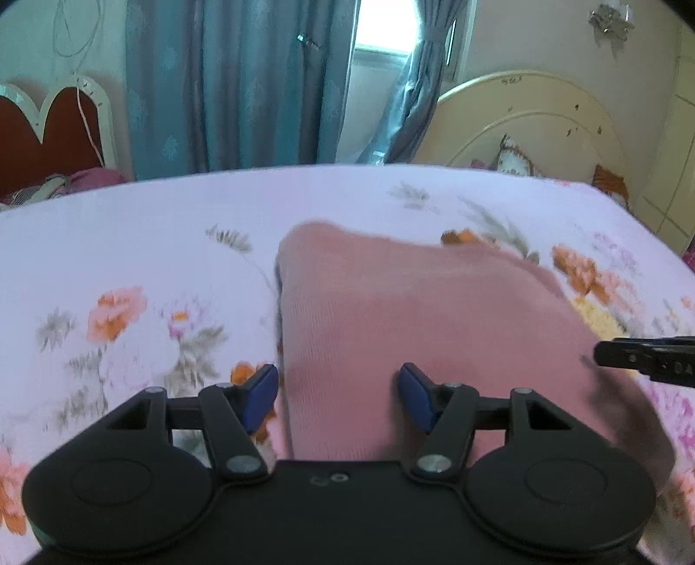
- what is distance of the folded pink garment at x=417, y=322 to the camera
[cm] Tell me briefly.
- 19.0 cm, roughly.
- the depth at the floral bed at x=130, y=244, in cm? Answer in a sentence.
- The depth is 27.3 cm.
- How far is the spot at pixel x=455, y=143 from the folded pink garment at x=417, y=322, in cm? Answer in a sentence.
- I'd say 131.8 cm.
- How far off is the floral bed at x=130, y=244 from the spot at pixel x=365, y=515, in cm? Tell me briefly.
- Somewhere around 32.4 cm.
